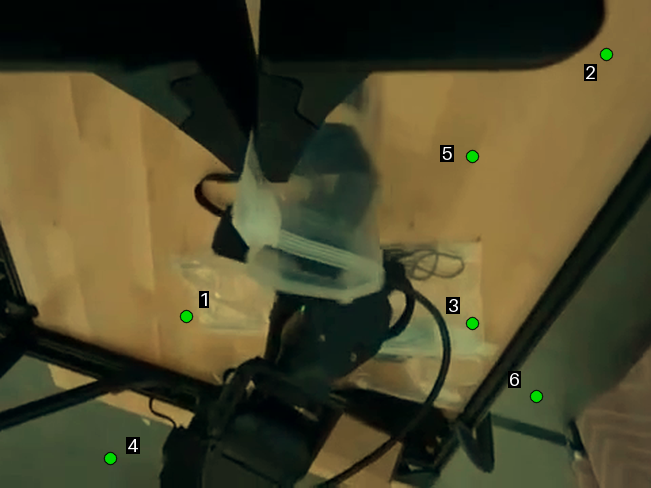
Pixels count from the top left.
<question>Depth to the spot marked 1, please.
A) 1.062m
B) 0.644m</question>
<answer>B)</answer>
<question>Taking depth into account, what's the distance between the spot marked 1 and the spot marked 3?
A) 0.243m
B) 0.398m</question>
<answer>B)</answer>
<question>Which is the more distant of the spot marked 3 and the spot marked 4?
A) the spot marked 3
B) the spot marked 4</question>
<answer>B)</answer>
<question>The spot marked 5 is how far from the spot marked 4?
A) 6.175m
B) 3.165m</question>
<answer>B)</answer>
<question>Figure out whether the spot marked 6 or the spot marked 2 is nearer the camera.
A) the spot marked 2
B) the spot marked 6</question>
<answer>A)</answer>
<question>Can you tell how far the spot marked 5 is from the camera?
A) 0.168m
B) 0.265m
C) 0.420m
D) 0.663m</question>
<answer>C)</answer>
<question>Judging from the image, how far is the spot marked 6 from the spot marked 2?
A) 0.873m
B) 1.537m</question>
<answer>B)</answer>
